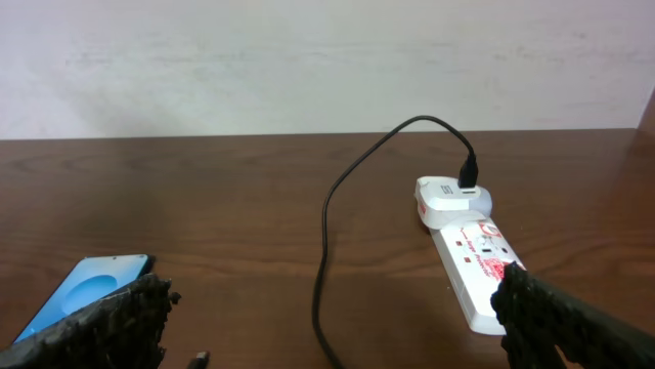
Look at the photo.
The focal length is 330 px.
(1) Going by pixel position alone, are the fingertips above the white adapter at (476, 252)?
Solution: No.
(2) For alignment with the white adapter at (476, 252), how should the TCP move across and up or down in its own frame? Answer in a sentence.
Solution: In the gripper frame, pointing the fingers straight at the white adapter at (476, 252) calls for a shift of 13.6 cm to the right and 11.0 cm down.
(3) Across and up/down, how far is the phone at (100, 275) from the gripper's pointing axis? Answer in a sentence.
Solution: Aligning the claw with the phone at (100, 275) in the gripper's frame takes 21.6 cm to the left and 14.1 cm down.
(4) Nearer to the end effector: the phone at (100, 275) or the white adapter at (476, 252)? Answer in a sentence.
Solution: Considering the white adapter at (476, 252) and the phone at (100, 275), the one nearest the gripper tips turns out to be the white adapter.
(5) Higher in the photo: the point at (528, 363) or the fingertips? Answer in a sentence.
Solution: In the photo, the fingertips appear higher than the point at (528, 363).
